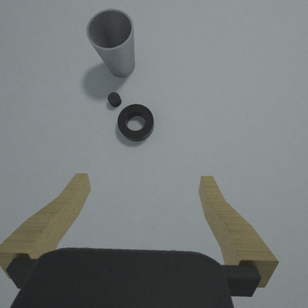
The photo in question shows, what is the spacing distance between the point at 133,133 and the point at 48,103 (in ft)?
0.554

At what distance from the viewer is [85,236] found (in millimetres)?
296

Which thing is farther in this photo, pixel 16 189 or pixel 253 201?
pixel 16 189

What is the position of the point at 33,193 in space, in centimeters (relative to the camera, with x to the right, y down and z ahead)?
(-19.4, 6.4, 31.3)

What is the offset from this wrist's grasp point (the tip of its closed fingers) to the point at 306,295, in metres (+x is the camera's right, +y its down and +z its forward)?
(0.218, 0.174, 0.121)

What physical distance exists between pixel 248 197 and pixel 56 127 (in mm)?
333

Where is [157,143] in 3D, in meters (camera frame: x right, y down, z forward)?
(0.005, -0.018, 0.318)

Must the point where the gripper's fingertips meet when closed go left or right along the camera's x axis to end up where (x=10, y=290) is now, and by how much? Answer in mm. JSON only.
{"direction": "left", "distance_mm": 206}

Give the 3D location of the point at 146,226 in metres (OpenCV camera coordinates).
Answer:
(-0.011, 0.111, 0.295)

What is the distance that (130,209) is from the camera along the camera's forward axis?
0.301 m

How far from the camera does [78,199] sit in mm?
128

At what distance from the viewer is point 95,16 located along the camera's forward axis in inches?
10.76

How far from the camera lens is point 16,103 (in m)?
0.344

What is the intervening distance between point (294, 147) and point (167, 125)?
0.204 m

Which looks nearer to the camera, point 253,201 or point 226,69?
point 253,201

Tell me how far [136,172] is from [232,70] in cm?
24.3

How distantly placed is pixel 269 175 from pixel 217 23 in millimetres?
285

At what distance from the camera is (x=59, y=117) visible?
1.098ft

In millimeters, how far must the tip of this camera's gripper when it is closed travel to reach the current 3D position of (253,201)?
222

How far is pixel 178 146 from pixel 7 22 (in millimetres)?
413

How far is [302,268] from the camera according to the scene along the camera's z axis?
27.4cm

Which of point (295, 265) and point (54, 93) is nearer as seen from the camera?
point (295, 265)

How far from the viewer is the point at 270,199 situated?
293 mm

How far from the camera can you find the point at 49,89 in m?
0.346

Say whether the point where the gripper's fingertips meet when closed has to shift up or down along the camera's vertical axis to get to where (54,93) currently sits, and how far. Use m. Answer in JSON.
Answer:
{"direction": "up", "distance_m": 0.130}
